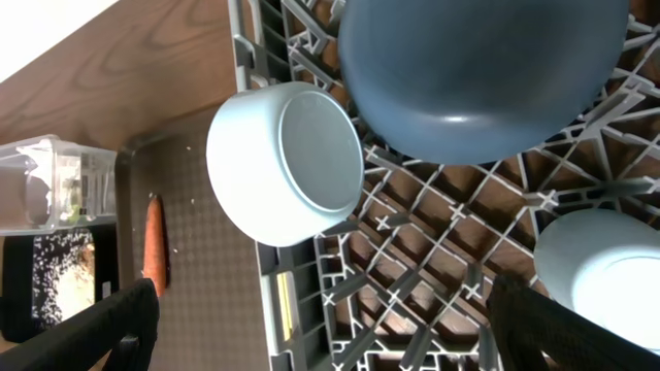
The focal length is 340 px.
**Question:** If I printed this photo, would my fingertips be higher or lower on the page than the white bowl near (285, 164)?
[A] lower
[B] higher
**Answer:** [A]

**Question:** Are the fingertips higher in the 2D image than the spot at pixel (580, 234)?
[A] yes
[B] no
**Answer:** [B]

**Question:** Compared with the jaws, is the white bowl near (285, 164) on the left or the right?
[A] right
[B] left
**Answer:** [B]

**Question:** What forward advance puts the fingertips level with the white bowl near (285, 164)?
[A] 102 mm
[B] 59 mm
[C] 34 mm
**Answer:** [A]

